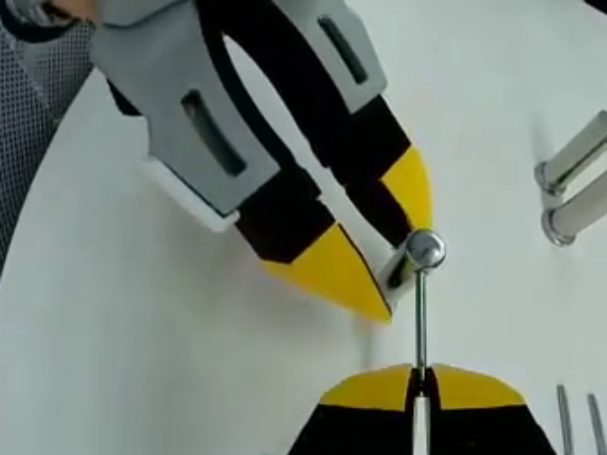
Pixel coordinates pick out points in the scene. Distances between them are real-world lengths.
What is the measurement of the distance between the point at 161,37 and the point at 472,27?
28.6 cm

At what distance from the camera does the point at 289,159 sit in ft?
0.372

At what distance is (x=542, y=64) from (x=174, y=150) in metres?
0.324

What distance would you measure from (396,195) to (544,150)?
0.168 metres

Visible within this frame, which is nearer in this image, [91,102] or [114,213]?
[114,213]

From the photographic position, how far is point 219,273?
0.169 m

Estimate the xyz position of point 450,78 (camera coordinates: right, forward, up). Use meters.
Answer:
(0.101, 0.241, 0.106)

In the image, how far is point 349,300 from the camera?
123mm

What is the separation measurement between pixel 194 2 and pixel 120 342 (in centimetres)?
13.6

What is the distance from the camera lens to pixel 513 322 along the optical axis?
17.0cm

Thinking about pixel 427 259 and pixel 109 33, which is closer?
pixel 109 33

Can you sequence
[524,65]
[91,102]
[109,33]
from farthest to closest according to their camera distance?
1. [524,65]
2. [91,102]
3. [109,33]

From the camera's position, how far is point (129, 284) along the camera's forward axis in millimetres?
163

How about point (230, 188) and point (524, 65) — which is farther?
point (524, 65)

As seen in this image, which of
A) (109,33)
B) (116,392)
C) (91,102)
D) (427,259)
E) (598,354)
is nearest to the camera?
(109,33)

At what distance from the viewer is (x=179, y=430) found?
139mm

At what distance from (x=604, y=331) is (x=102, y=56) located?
267mm

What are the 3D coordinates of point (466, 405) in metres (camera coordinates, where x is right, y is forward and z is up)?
(0.038, 0.082, -0.045)

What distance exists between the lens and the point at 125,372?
5.76 inches

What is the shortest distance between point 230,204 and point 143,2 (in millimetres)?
58

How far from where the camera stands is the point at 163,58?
9.2 cm

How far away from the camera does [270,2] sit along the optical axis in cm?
10.6

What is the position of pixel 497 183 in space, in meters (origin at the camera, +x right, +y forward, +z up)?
(0.115, 0.206, 0.026)
